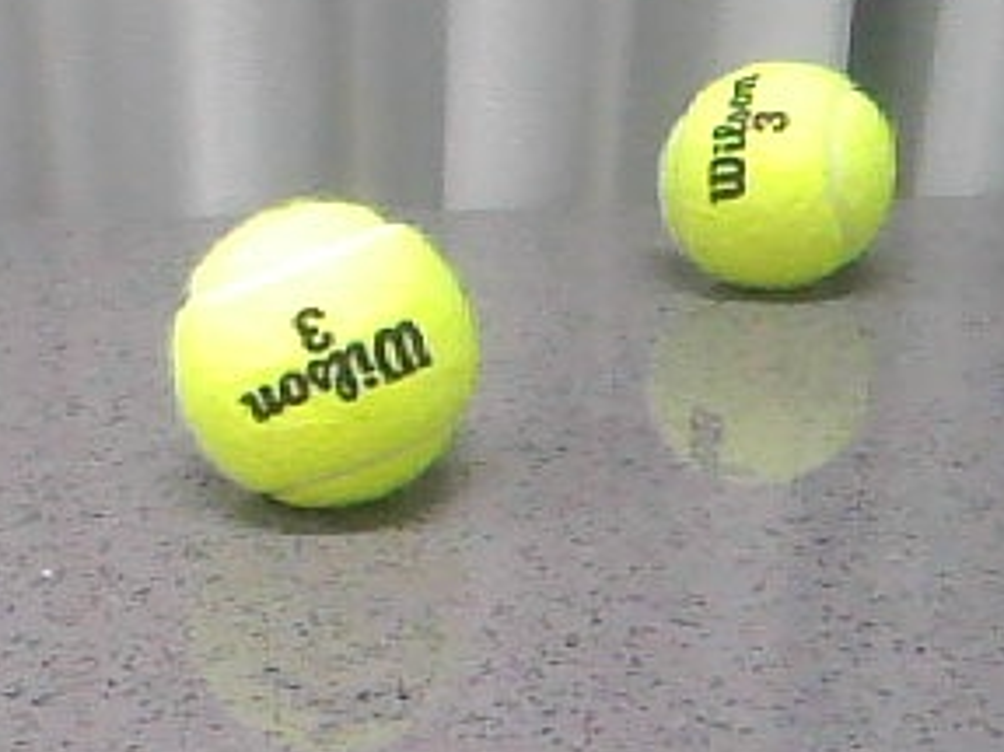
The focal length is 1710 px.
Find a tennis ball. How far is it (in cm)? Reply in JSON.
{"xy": [327, 337], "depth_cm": 35.2}
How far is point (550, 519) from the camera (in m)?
0.374
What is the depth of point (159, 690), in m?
0.313
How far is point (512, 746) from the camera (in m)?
0.290
